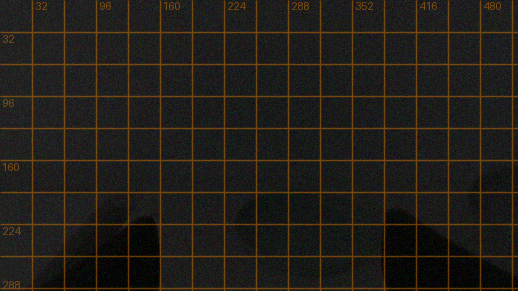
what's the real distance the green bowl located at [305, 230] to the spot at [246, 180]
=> approx. 0.19m
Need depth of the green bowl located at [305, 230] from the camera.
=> approx. 0.50m
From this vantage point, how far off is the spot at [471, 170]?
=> approx. 0.65m
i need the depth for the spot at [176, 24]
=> approx. 0.58m
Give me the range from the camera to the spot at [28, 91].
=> approx. 0.62m
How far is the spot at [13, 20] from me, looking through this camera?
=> approx. 0.58m
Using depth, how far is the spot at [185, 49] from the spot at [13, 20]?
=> approx. 0.28m
